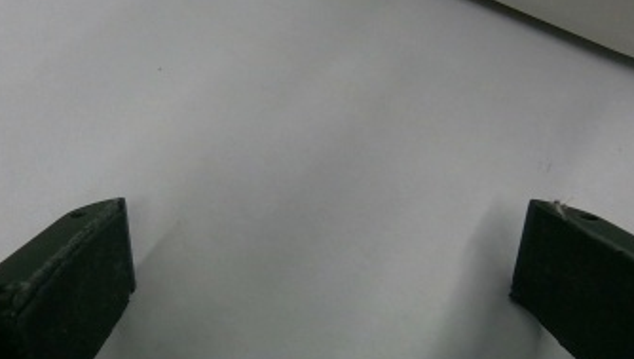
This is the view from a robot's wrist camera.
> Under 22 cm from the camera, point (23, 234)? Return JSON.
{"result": true}
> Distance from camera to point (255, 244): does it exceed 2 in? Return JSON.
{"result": true}
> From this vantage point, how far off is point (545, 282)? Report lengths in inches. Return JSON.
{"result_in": 3.3}
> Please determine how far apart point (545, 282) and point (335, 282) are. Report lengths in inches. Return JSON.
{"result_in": 1.7}
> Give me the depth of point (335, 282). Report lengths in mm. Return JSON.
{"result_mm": 100}
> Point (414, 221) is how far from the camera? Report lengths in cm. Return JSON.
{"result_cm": 10.9}
